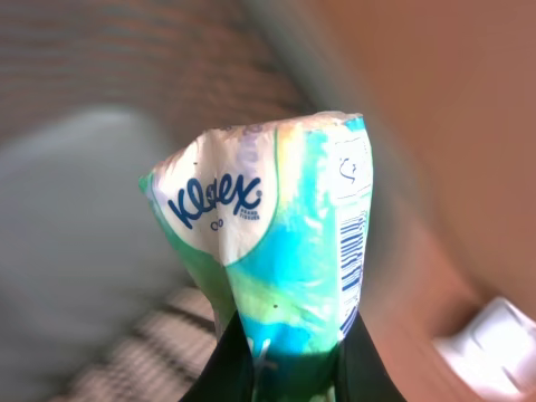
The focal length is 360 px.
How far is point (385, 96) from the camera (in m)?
0.59
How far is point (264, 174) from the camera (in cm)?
6.9
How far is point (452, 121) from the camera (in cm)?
52.6
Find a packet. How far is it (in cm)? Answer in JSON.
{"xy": [258, 194], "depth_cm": 6.9}
